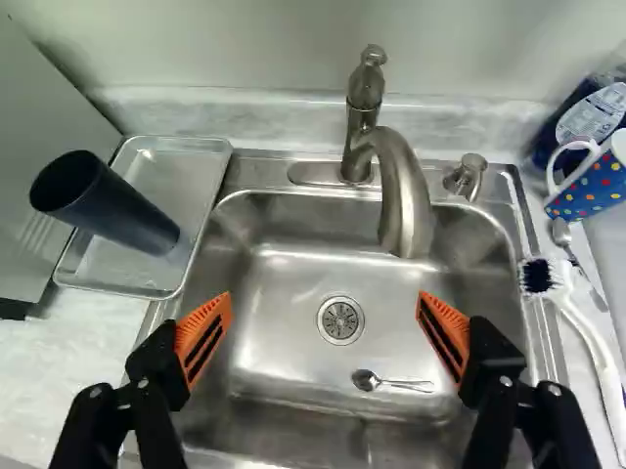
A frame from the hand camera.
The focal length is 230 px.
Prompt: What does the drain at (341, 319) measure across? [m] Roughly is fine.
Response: 0.11 m

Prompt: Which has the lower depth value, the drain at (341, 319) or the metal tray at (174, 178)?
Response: the metal tray

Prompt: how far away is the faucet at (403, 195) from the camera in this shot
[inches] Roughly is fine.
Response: 8 in

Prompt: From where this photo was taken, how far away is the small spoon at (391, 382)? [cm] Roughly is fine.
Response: 50 cm

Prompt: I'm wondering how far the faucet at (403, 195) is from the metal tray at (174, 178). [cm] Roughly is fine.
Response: 47 cm

